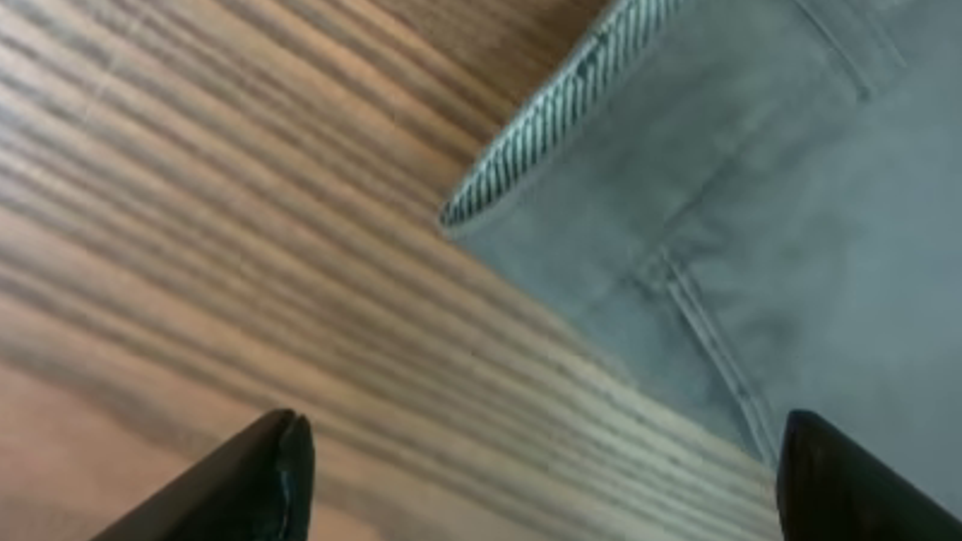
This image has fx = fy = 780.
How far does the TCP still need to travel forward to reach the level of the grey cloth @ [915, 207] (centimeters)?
11.0 cm along the approach axis.
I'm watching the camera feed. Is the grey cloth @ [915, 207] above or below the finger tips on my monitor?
In the picture, the grey cloth @ [915, 207] is above the finger tips.
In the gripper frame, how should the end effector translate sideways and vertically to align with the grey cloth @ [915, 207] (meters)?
The gripper should go 0.097 m to the right and 0.026 m down.
